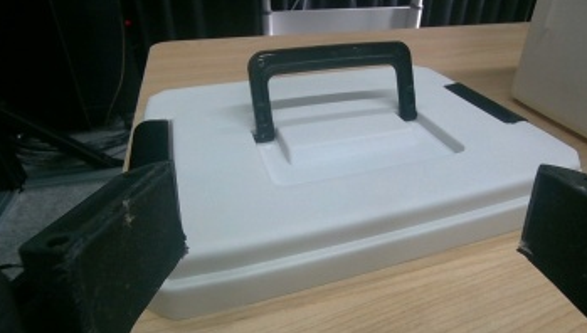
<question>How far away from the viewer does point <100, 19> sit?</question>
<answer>122.8 cm</answer>
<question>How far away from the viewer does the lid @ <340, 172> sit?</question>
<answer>19.2 cm</answer>
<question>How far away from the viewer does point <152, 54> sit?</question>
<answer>43.7 cm</answer>
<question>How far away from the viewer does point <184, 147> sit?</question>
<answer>20.9 cm</answer>
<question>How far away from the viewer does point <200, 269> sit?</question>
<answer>14.7 cm</answer>
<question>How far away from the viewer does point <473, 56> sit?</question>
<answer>44.3 cm</answer>
